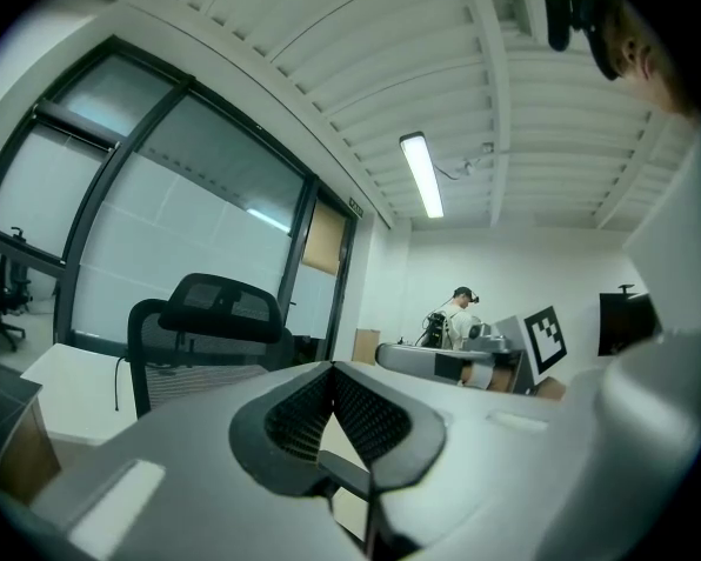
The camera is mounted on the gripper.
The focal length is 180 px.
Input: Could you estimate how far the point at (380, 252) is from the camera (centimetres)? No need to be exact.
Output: 265
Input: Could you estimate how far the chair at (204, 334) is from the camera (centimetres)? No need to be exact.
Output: 39
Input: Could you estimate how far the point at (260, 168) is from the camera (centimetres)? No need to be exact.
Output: 141
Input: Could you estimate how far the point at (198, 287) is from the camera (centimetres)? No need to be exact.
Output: 38
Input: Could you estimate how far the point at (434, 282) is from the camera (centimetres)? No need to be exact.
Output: 257
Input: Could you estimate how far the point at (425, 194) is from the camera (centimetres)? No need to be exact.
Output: 168
